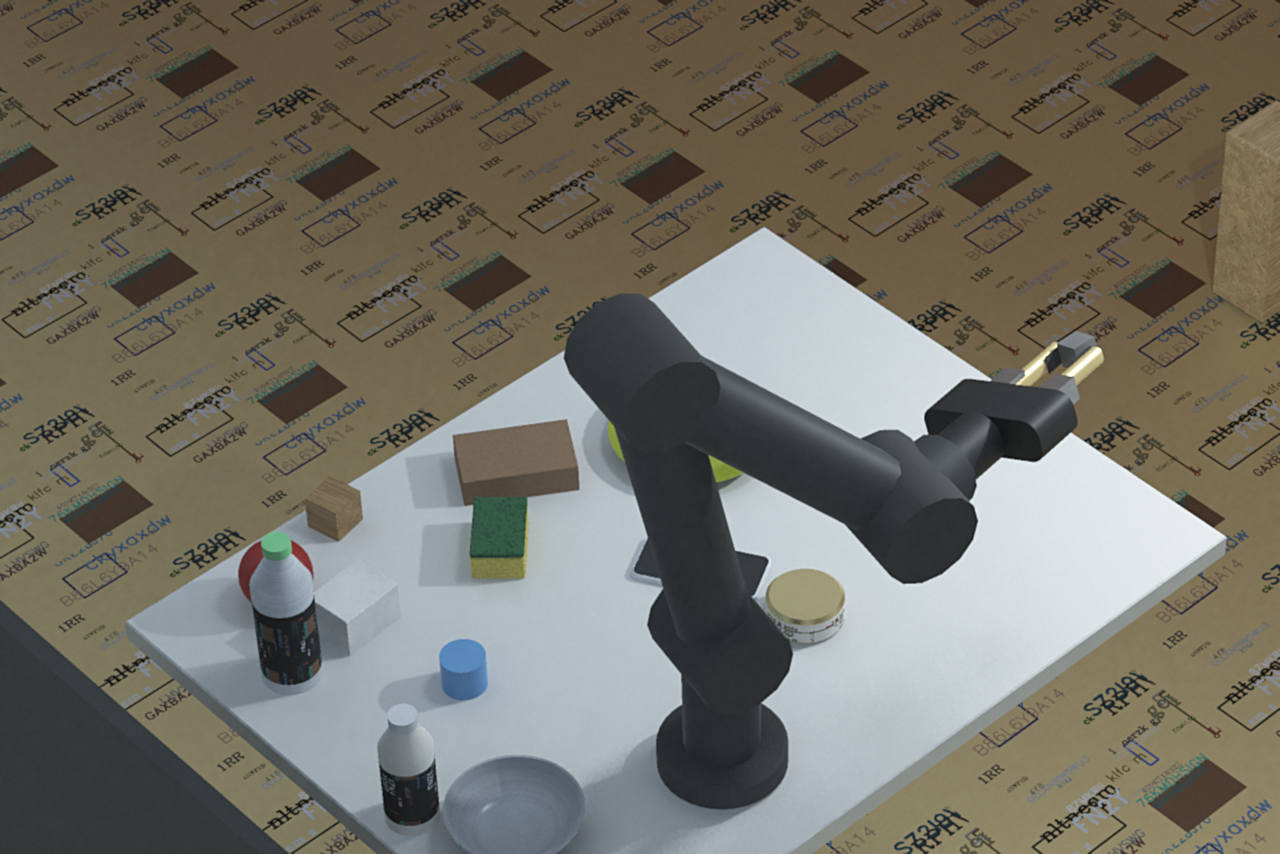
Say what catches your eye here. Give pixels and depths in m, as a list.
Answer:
- cube [334,508]: 4.438 m

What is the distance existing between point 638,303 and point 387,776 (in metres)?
0.611

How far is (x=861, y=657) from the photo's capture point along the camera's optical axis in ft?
14.143

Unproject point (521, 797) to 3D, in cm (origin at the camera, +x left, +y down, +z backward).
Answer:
(12.1, 37.8, -417.1)

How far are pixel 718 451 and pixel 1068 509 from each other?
769 mm

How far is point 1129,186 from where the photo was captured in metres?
6.111

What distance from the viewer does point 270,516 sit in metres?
5.642

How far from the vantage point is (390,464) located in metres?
4.550

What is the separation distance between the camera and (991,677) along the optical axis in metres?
4.284

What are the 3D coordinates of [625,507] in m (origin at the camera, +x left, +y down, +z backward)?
(0.016, 0.088, -4.488)

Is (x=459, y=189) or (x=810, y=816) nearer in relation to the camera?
(x=810, y=816)

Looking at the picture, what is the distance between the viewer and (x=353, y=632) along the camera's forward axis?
14.164ft

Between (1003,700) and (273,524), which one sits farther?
(273,524)

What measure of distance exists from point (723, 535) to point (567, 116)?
7.926 feet

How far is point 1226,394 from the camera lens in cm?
576.8

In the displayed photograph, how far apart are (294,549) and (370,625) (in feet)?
0.383

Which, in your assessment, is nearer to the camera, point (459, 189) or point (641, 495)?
point (641, 495)

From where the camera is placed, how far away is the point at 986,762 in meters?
5.268
